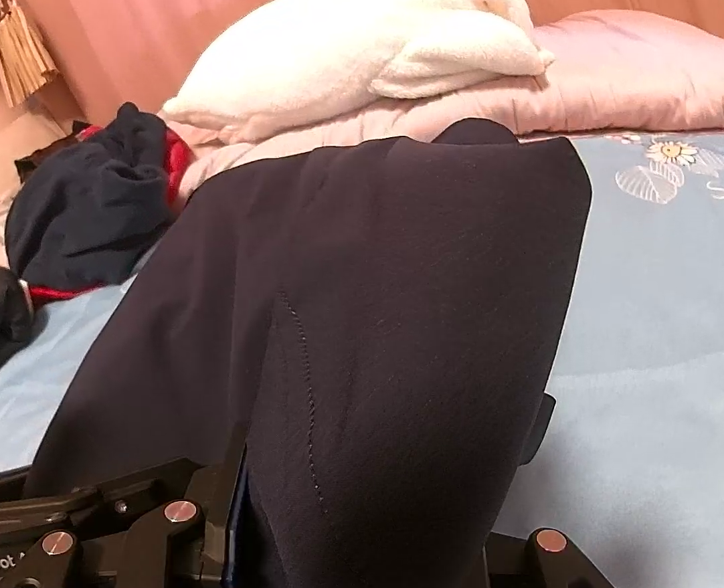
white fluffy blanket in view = True.
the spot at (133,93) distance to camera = 115.4 cm.
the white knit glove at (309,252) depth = No white knit glove in view.
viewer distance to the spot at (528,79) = 41.5 cm.
